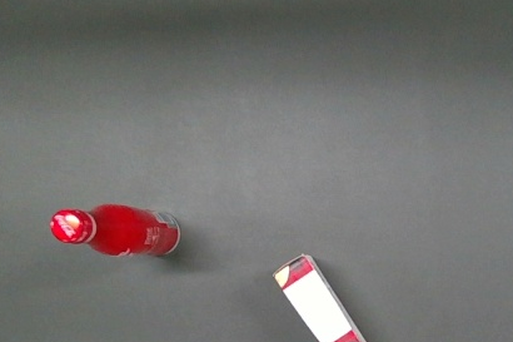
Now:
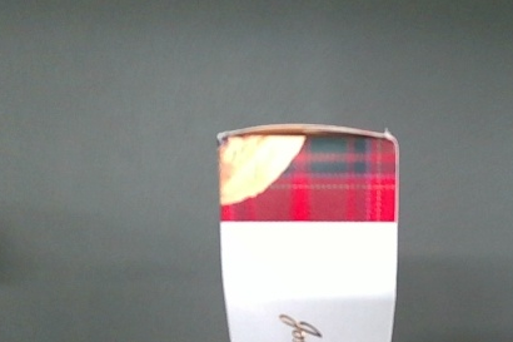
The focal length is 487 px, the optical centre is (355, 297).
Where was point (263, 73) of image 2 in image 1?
[379, 127]
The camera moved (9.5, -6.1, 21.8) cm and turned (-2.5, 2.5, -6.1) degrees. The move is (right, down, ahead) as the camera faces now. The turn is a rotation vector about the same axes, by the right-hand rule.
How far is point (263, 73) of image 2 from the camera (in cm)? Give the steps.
Match in image 1: (379, 127)
Lens distortion: small
With the camera's turn undone = (379, 127) rotated by (2.5, -2.5, 6.1) degrees = (377, 106)
Shift in x = 377 − 263 = 114 px
Pixels from centre = 377 − 355 = 22 px
Depth = (focal length × move right − pixels from centre × move ahead) ÷ shift = (487 × 9.5 − 22 × 21.8) ÷ 114 = (4626.5 − 479.6) ÷ 114 = 4146.9 ÷ 114 = 36.4 cm
